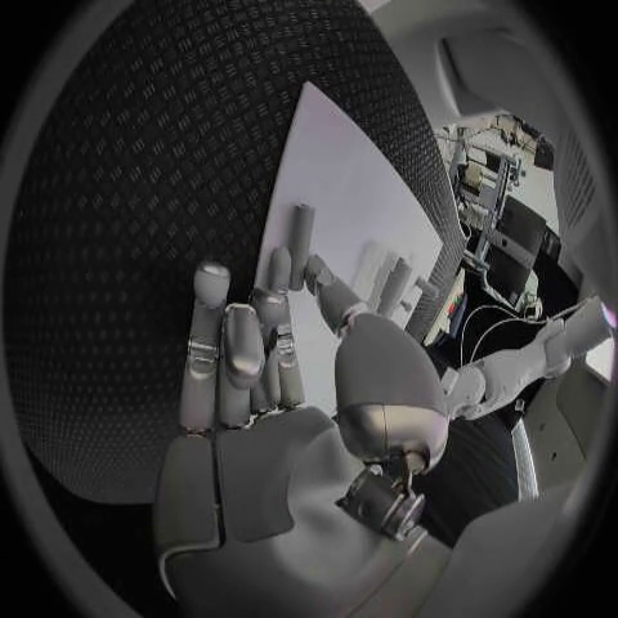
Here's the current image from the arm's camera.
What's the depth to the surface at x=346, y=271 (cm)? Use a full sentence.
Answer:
The camera sees the surface at x=346, y=271 at a depth of 17.0 centimeters.
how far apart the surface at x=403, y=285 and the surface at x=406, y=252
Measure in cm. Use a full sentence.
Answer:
The segment joining the surface at x=403, y=285 and the surface at x=406, y=252 has a length of 5.8 centimeters.
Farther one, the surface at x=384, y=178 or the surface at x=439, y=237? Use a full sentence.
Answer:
Comparing the surface at x=439, y=237 and the surface at x=384, y=178, the more distant object is the surface at x=439, y=237.
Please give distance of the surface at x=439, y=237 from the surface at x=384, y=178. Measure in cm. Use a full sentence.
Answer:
The real-world distance between the surface at x=439, y=237 and the surface at x=384, y=178 is approximately 24.9 centimeters.
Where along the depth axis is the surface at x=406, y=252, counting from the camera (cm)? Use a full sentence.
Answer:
The distance between the lens and the surface at x=406, y=252 is 21.9 centimeters.
